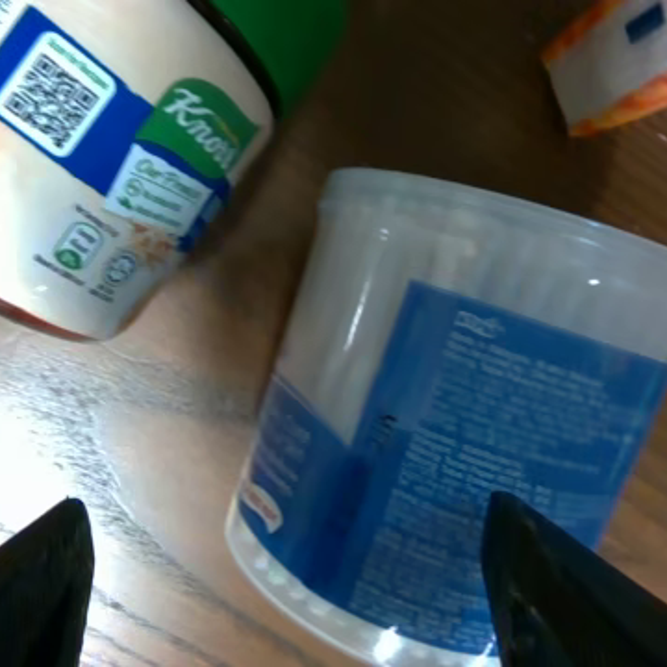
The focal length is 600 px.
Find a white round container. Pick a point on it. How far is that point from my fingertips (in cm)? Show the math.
Where the fingertips would meet: at (276, 551), depth ≈ 9.5 cm
White round container: at (577, 302), depth ≈ 9.5 cm
Forward = object depth - fingertip depth = 9.5 - 9.5 = 0.0 cm
Right of the fingertips ≈ 4.8 cm
Down from the fingertips ≈ -3.9 cm
Straight-line distance = sqrt(forward^2 + right^2 + down^2) = sqrt(0.0^2 + 4.8^2 + (-3.9)^2) = 6.2 cm
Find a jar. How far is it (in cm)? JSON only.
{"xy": [47, 128], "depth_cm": 9.2}
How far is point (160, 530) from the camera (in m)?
0.170
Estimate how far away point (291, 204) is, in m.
0.163
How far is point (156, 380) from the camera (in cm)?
16.5
